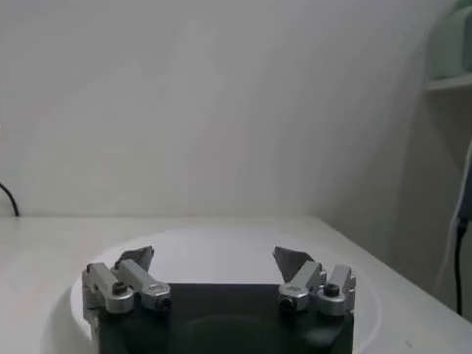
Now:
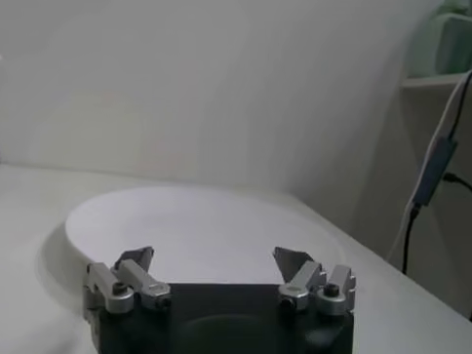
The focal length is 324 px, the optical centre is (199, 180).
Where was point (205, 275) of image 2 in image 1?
hidden
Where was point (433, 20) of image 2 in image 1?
[452, 18]
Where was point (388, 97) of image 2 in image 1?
[413, 103]
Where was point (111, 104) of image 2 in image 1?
[123, 147]
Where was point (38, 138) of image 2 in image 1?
[55, 188]
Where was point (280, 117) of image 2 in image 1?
[297, 139]
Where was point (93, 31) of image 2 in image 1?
[98, 78]
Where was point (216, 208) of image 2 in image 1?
[235, 248]
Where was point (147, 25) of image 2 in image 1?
[151, 65]
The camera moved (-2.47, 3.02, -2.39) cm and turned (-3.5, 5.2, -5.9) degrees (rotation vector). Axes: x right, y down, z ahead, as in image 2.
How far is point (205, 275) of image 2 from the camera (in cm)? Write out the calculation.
Same point in image 1: hidden, so can't triangulate
Estimated depth ≈ 31.6 cm
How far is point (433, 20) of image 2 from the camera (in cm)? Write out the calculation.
Same point in image 1: (452, 18)
Lens distortion: small
With the camera's turn undone = (452, 18) rotated by (3.5, -5.2, 5.9) degrees = (429, 29)
Disparity in y = 29 − 20 = 9 px, too small to triangulate
Estimated depth ≈ 70.2 cm
